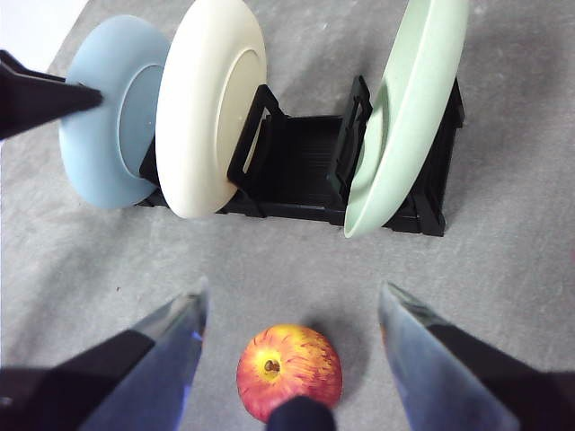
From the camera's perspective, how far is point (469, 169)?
13.54 inches

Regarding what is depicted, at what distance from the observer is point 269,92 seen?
1.326 feet

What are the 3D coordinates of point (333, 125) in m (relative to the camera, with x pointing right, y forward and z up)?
(0.040, 0.417, 0.092)

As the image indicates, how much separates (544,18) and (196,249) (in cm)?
40.9

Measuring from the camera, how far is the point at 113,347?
0.285 ft

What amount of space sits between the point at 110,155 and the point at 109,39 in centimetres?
10.2

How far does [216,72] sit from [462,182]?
0.22 meters

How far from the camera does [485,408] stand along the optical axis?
0.07m

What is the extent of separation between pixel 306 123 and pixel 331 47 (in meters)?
0.12

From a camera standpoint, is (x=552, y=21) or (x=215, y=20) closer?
(x=215, y=20)

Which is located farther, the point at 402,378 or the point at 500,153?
the point at 500,153

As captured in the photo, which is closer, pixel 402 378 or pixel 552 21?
pixel 402 378

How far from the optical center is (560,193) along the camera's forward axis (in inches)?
11.98

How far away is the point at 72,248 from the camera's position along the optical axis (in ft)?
1.78

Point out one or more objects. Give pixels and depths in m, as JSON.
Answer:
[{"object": "apple", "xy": [289, 371], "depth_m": 0.272}]

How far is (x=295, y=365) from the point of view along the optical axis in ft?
0.89

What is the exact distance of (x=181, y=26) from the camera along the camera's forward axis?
0.28 m

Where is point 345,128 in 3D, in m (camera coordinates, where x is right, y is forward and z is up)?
(0.042, 0.332, 0.070)
